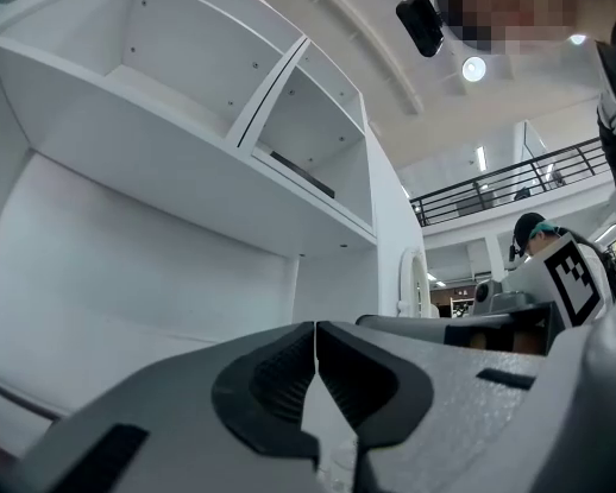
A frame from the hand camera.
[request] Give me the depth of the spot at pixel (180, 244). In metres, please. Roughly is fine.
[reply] 0.32
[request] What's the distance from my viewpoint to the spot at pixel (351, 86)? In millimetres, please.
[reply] 525
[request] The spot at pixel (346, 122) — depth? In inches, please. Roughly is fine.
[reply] 16
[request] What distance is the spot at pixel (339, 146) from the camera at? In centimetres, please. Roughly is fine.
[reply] 49
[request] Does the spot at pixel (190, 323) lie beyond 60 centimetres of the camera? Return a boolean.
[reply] False
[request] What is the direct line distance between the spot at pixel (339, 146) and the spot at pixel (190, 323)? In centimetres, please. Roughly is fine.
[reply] 59
